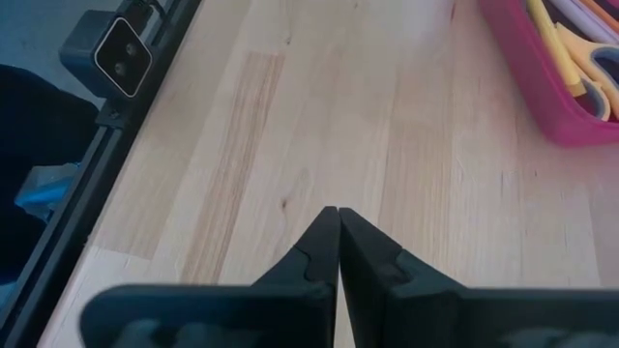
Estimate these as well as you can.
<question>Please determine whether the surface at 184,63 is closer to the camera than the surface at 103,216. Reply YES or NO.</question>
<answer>NO.</answer>
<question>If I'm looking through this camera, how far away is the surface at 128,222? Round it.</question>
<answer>Approximately 8 inches.</answer>
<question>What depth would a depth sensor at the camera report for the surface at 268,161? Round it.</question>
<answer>Approximately 9 inches.</answer>
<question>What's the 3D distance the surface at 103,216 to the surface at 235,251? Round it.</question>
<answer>Approximately 4 inches.</answer>
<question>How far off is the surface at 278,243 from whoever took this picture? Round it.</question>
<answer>Approximately 8 inches.</answer>
